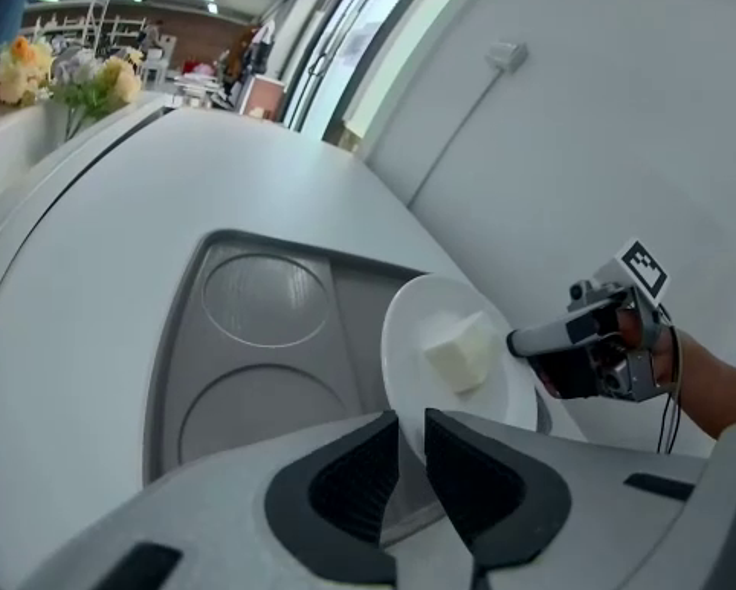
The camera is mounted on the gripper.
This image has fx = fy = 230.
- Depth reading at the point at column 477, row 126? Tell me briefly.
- In camera coordinates, the point at column 477, row 126 has a depth of 49.4 cm.
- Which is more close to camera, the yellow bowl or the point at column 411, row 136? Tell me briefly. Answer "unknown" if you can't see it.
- unknown
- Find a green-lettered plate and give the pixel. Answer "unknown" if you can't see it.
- unknown
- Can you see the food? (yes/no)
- yes
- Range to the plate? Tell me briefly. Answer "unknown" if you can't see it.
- The plate appears at a camera distance of 14.3 cm.
